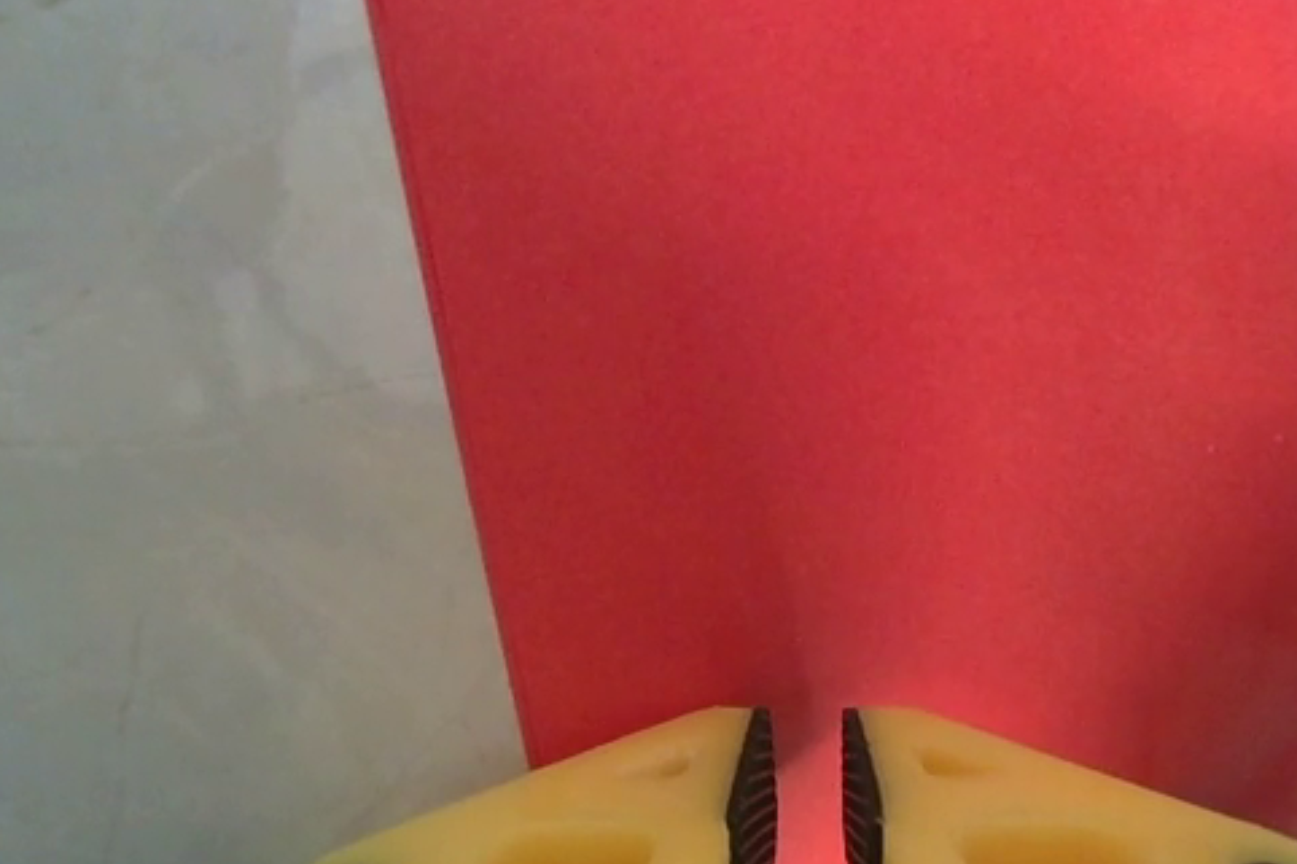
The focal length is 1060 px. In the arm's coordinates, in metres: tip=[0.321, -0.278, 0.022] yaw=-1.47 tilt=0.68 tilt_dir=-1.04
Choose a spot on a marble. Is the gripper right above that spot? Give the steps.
Marble: at (227, 658)
Where the gripper would land: (781, 742)
Offset right in the image: about -0.043 m
Offset up in the image: about 0.020 m
Image right, in the arm's axes = (cos(yaw), sin(yaw)) = (cos(-1.47), sin(-1.47)) = (0.101, -0.995)
Image up, in the arm's axes = (-sin(yaw), cos(yaw)) = (0.995, 0.101)
Move = offset right * image right + offset up * image up = -0.043 * (0.101, -0.995) + 0.020 * (0.995, 0.101) = (0.016, 0.045) m
Goal = tip + move = (0.321, -0.278) + (0.016, 0.045) = (0.337, -0.233) m
Length of the move = sqrt(0.016^2 + 0.045^2) = 0.048 m
Lined up (within 0.02 m)? 0.048 >= 0.02, so no
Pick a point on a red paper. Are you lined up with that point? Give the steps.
Red paper: at (883, 275)
Where the gripper would land: (781, 742)
Offset right in the image: about 0.010 m
Offset up in the image: about 0.041 m
Image right, in the arm's axes = (cos(yaw), sin(yaw)) = (cos(-1.47), sin(-1.47)) = (0.101, -0.995)
Image up, in the arm's axes = (-sin(yaw), cos(yaw)) = (0.995, 0.101)
Move = offset right * image right + offset up * image up = 0.010 * (0.101, -0.995) + 0.041 * (0.995, 0.101) = (0.042, -0.006) m
Goal = tip + move = (0.321, -0.278) + (0.042, -0.006) = (0.363, -0.284) m
Length of the move = sqrt(0.042^2 + (-0.006)^2) = 0.042 m
Lined up (within 0.02 m)? 0.042 >= 0.02, so no
